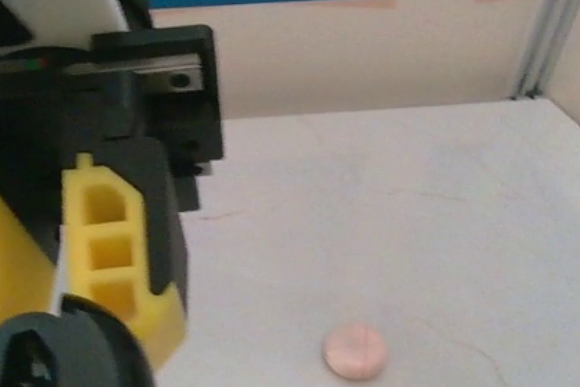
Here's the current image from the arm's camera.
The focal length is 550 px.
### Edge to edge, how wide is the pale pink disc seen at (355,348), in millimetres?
52 millimetres

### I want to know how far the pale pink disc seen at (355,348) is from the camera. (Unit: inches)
17.1 inches

